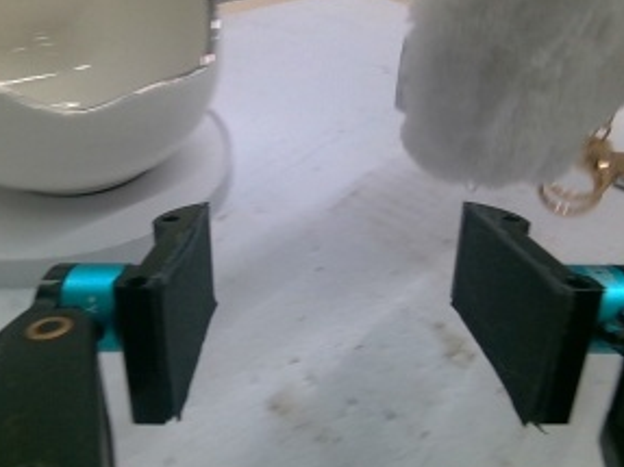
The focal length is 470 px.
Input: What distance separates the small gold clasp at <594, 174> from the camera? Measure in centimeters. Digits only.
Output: 31.5
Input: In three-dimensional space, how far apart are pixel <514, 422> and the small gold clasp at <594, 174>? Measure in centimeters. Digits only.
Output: 21.2
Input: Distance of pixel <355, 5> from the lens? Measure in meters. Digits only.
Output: 0.526
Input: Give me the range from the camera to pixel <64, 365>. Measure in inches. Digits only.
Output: 2.5
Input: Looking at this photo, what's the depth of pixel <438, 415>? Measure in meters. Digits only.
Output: 0.169
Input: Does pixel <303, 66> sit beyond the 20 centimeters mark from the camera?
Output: Yes.
